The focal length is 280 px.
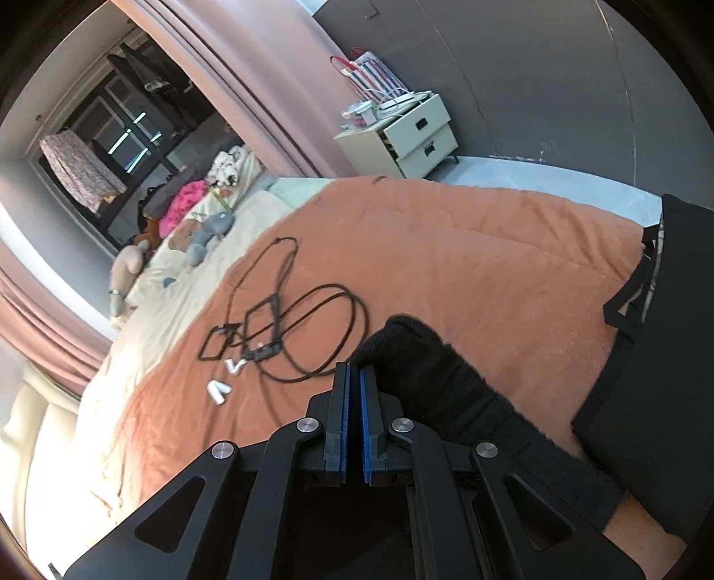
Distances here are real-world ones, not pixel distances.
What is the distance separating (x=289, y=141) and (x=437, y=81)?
72.7cm

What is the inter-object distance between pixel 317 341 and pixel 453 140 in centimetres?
124.9

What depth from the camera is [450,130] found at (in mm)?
1084

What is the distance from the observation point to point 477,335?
21.2 centimetres

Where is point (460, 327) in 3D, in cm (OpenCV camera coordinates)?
(9.1, 2.3, 22.6)

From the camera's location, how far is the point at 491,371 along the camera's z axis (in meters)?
0.19

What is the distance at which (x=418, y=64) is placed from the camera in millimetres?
913

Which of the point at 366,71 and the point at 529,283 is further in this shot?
the point at 366,71

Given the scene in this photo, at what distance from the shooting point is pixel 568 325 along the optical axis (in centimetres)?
16.3

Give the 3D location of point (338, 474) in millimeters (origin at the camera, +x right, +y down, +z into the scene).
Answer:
(-4, 46, 65)

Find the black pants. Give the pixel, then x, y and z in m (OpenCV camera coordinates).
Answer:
(429, 370), at (0.036, 0.033, 0.128)

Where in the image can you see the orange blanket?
(469, 250)

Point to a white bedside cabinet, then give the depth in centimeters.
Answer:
[415, 134], 99.9 centimeters

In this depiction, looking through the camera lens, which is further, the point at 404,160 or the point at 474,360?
the point at 404,160

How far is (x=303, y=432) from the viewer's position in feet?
0.25

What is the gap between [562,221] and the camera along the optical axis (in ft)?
0.67

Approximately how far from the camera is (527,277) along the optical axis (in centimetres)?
20.8

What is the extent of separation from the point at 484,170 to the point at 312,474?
52.02 inches

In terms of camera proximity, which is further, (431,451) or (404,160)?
(404,160)

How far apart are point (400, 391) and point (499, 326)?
0.12m
